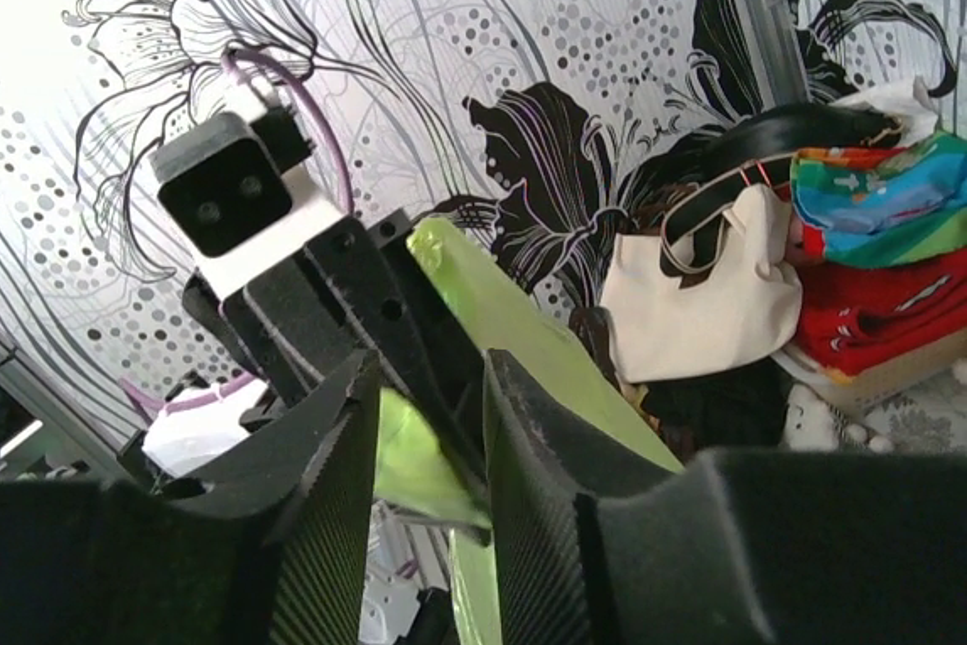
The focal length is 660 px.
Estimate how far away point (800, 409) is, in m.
0.739
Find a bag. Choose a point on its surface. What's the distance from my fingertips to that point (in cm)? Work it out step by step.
Where the fingertips would meet: pixel (429, 358), depth ~ 14.9 cm
Bag: pixel (672, 331), depth ~ 84.1 cm
Forward = object depth - fingertip depth = 84.1 - 14.9 = 69.2 cm
Right of the fingertips ~ 31.2 cm
Down from the fingertips ~ 5.1 cm
Total distance = sqrt(forward**2 + right**2 + down**2) = sqrt(69.2**2 + 31.2**2 + 5.1**2) = 76.1 cm
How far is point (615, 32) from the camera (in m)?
0.849
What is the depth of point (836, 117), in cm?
76.7
